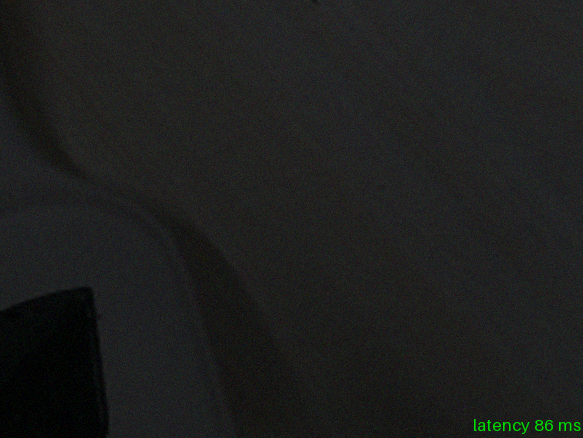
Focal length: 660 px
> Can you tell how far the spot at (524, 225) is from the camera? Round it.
Around 18 centimetres.
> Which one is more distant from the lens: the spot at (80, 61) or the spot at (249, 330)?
The spot at (80, 61).
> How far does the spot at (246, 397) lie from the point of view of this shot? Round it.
Around 17 centimetres.
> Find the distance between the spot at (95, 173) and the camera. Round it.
Around 20 centimetres.
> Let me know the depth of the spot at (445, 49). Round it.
Around 19 centimetres.
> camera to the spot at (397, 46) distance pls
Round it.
Around 20 centimetres.
